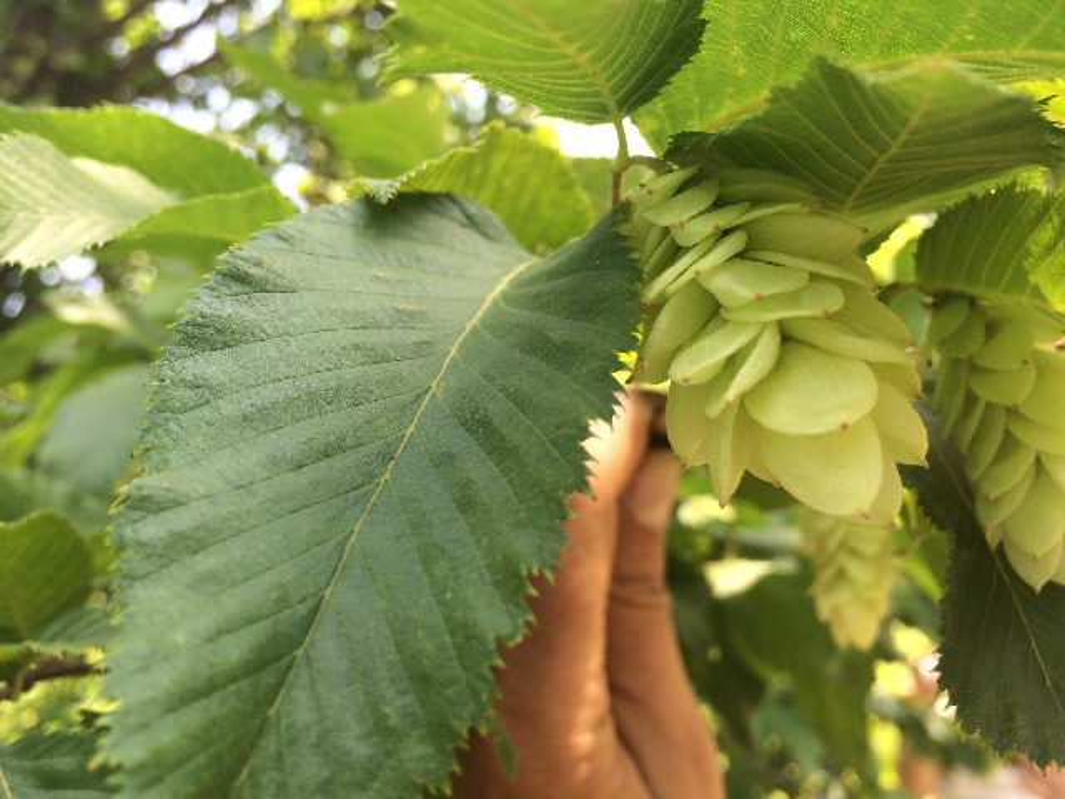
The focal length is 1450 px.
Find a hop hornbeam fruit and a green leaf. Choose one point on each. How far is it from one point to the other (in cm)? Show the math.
Hop hornbeam fruit: at (774, 342), depth ≈ 18.4 cm
Green leaf: at (886, 138), depth ≈ 18.2 cm
Offset across the image ≈ 2.9 cm
Depth offset = 18.4 − 18.2 = 0.2 cm
Straight-line distance = √(offset across the image² + depth offset²) = √(2.9² + 0.2²) = 2.9 cm
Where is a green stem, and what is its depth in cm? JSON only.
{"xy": [619, 160], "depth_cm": 21.9}
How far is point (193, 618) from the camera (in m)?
0.171
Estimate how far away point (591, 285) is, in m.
0.198
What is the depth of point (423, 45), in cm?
18.3
